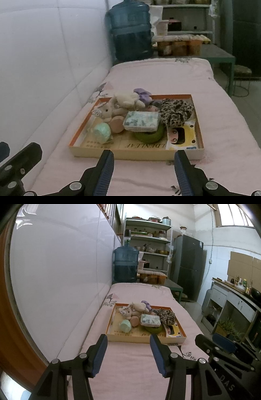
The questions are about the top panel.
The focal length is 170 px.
Distance of the pale wipes pack seen at (x=142, y=120) from the lens? Report lengths in inches. Answer in JSON.
Answer:
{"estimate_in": 15.0}
Report the longest visible dimension of the pale wipes pack seen at (x=142, y=120). Report lengths in inches. Answer in JSON.
Answer:
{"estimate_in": 3.3}
What distance separates the shallow cardboard tray seen at (x=94, y=152) from the camera? Report lengths in inches. Answer in JSON.
Answer:
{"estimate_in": 13.6}
Report the depth value at the yellow tissue pack seen at (x=182, y=135). Report lengths in inches. Answer in JSON.
Answer:
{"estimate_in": 14.5}
